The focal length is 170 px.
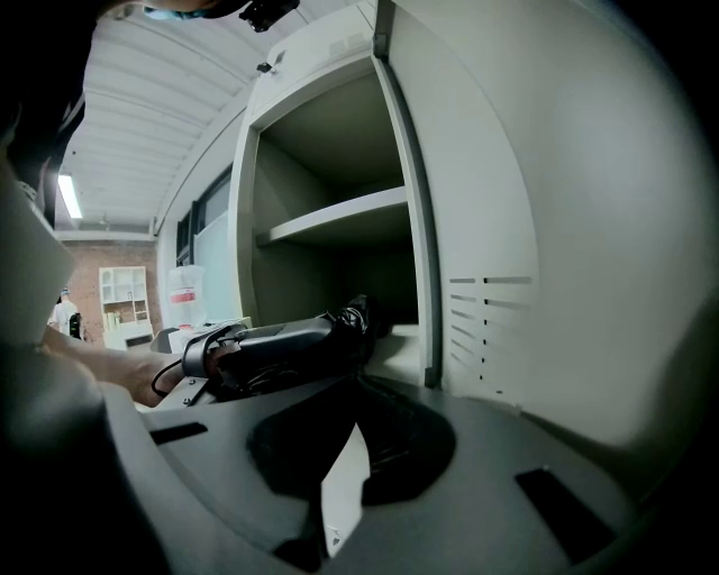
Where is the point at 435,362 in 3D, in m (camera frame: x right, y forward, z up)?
(0.062, 0.127, -0.062)

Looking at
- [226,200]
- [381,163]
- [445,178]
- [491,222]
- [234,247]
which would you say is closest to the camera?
[491,222]

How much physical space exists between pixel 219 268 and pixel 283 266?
1.764 m

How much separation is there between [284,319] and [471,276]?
0.313 metres

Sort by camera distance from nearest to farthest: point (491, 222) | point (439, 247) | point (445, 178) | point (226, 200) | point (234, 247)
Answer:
point (491, 222), point (445, 178), point (439, 247), point (234, 247), point (226, 200)

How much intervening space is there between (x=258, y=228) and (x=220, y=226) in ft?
6.123

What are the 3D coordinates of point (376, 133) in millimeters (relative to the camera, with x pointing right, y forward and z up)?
(35, 281, 321)

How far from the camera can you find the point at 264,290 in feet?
0.890

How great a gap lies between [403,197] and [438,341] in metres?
0.154

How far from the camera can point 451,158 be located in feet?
0.268

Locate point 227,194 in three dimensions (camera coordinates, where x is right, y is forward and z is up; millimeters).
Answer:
(-1442, 1433, 1004)

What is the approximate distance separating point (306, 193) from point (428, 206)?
367mm

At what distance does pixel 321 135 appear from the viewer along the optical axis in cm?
27.2

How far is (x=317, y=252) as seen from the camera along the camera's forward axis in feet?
1.421

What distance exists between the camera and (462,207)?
0.274 feet

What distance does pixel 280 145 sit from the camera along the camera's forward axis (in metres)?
0.275

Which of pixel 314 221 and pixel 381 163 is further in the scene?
pixel 381 163

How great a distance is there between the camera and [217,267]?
150.0cm

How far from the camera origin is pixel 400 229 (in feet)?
0.945

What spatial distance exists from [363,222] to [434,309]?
0.543ft

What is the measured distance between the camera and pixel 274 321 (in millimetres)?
284

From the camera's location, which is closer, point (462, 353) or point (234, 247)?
point (462, 353)

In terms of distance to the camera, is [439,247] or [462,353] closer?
[462,353]
